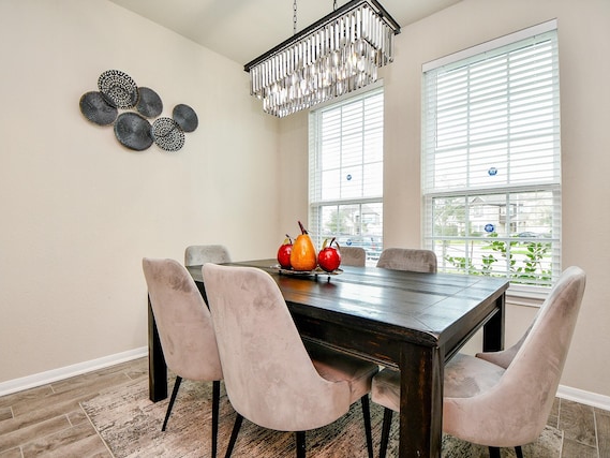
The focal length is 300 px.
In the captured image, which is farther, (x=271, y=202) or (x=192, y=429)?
(x=271, y=202)

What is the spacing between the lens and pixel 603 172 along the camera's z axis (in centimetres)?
185

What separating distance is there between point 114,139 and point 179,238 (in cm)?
99

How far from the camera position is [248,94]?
345 cm

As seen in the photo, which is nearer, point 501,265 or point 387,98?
point 501,265

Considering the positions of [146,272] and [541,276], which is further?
[541,276]

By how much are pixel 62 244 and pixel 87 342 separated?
0.78 meters

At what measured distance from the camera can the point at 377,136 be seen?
2.93 metres

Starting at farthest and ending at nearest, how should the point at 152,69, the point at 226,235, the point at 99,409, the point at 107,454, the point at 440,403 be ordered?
the point at 226,235
the point at 152,69
the point at 99,409
the point at 107,454
the point at 440,403

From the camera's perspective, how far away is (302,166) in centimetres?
357

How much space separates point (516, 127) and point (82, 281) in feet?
11.2

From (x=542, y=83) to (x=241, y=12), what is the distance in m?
2.37

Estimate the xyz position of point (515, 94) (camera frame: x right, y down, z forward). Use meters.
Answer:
(1.51, -0.97, 2.17)

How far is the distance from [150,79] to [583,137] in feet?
10.9

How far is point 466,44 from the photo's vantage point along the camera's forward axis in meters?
2.37

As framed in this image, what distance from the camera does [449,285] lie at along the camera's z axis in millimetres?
1454

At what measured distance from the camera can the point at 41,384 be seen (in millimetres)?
2057

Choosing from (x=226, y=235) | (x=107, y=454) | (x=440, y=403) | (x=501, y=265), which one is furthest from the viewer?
(x=226, y=235)

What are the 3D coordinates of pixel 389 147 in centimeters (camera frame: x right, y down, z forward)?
(78, -75, 277)

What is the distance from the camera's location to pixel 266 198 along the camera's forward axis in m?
3.69

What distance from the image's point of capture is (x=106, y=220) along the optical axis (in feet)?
7.91

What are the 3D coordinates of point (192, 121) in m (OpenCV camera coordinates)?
(-1.10, -1.05, 2.91)

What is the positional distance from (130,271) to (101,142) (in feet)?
3.55
